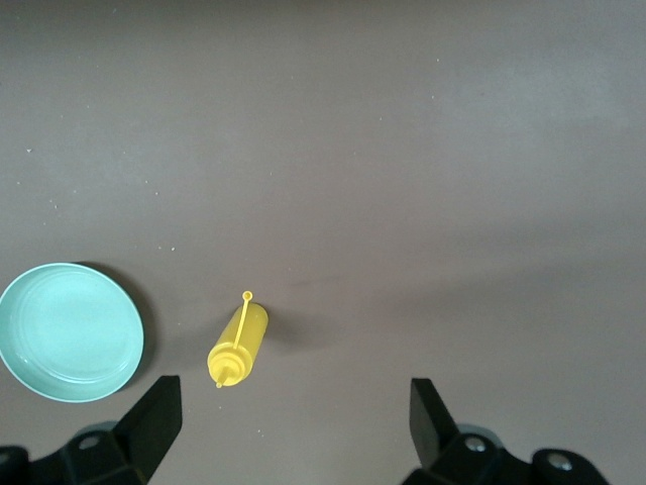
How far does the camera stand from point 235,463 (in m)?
0.583

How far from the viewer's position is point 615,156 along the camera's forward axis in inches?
20.19

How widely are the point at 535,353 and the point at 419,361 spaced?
16.7cm

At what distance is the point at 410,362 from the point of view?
0.556m

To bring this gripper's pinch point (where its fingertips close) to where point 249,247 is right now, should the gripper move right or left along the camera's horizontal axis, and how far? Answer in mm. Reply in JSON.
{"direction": "left", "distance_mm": 92}

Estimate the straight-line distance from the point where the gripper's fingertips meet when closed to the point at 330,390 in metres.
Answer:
0.427

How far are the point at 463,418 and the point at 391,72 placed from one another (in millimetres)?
496

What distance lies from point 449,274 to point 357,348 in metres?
0.164

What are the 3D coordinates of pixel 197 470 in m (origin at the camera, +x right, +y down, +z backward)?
(-0.194, 0.341, -0.584)

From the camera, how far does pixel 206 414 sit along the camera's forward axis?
570 mm

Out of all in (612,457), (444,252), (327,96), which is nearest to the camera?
(327,96)

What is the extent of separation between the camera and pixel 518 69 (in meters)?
0.495

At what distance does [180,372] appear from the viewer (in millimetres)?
559

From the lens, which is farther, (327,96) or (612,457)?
(612,457)

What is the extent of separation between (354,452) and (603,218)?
48.3 cm

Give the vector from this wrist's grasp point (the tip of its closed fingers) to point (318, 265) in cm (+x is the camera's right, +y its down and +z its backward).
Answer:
(0.1, -3.1, -36.9)

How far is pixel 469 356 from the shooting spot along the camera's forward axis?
21.85 inches

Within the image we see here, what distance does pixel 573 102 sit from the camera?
0.502 m

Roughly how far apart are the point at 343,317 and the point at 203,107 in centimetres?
33.5

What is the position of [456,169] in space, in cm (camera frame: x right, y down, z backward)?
(17.3, -9.9, -51.4)

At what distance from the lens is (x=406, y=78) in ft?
1.626

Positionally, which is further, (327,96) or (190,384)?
(190,384)

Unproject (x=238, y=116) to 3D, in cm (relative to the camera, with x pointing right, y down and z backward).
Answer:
(-11.2, -16.4, -50.2)

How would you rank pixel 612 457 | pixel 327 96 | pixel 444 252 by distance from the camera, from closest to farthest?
pixel 327 96
pixel 444 252
pixel 612 457

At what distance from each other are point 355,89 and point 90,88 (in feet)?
1.115

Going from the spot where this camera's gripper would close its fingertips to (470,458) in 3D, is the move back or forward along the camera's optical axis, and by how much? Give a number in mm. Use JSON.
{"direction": "back", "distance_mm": 63}

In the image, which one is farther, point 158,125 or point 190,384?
point 190,384
